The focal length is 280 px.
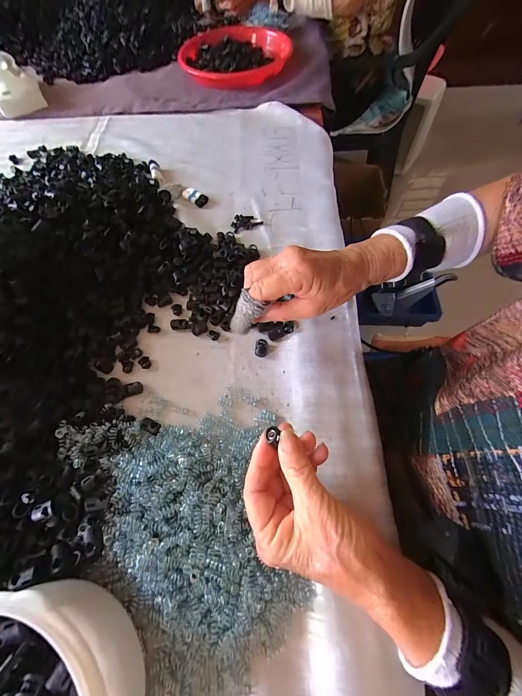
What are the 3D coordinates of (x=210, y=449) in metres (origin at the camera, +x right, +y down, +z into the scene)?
(-0.050, 0.100, 0.280)

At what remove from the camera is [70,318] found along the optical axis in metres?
0.329

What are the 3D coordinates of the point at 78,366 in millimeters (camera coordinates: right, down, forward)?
(-204, 21, 316)

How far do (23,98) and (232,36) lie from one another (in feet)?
1.439

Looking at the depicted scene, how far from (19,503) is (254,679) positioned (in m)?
0.225

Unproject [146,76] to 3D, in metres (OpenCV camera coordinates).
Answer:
(-0.244, -0.580, 0.606)

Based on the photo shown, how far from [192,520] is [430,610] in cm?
17.9

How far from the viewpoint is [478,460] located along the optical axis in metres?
0.245

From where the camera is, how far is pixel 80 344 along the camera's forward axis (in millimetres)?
328

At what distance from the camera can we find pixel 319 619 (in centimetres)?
22.5

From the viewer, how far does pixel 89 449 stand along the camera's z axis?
0.854 feet

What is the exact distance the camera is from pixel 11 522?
22.2 centimetres

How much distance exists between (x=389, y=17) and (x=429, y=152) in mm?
854

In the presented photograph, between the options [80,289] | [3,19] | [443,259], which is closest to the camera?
[443,259]

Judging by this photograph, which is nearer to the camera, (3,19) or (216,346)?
(216,346)

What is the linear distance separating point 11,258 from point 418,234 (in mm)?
421

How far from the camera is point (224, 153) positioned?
497 mm

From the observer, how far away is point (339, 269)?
0.845 ft

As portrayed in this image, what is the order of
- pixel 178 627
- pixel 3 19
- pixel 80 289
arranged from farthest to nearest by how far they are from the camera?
pixel 3 19 → pixel 80 289 → pixel 178 627

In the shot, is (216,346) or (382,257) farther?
(216,346)

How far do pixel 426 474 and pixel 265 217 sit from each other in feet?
1.277

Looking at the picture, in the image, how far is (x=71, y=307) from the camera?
33.2cm

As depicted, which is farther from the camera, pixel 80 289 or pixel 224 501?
pixel 80 289
